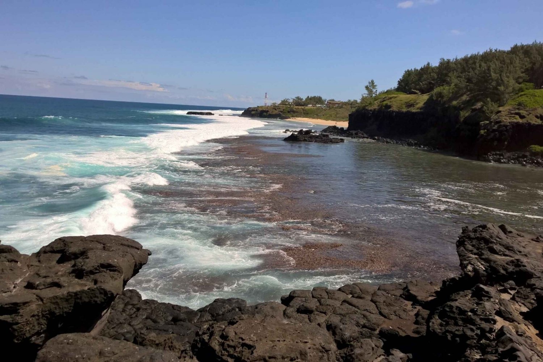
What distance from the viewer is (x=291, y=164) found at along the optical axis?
3462 cm

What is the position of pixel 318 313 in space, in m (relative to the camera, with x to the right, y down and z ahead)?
(1.14, 3.25, 9.56)

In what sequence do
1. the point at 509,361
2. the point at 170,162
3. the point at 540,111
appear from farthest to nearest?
the point at 540,111 > the point at 170,162 > the point at 509,361

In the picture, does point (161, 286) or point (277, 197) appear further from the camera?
point (277, 197)

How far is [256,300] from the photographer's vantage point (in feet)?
35.0

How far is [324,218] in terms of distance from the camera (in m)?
18.3

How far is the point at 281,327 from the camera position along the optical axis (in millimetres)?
7375

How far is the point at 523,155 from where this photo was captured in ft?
130

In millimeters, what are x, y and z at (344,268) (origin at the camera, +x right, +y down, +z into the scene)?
(2411, 2922, 12969)

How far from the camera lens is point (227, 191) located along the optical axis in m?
22.6

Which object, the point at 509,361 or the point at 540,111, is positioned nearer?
the point at 509,361

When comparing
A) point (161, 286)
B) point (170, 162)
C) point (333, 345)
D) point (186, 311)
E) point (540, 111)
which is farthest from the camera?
point (540, 111)

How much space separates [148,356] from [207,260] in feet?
22.0

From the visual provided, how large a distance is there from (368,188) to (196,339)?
19.9 meters

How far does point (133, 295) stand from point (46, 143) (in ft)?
120

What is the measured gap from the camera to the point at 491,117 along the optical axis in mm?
43000

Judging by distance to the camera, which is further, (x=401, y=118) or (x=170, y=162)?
(x=401, y=118)

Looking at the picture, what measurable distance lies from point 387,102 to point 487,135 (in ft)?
101

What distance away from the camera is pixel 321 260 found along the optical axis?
44.3 feet

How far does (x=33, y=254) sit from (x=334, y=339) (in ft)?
22.6

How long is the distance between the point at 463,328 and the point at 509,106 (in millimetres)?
45755

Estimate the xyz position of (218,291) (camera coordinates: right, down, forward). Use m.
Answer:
(-1.52, 3.14, 11.08)

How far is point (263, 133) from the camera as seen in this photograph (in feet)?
231
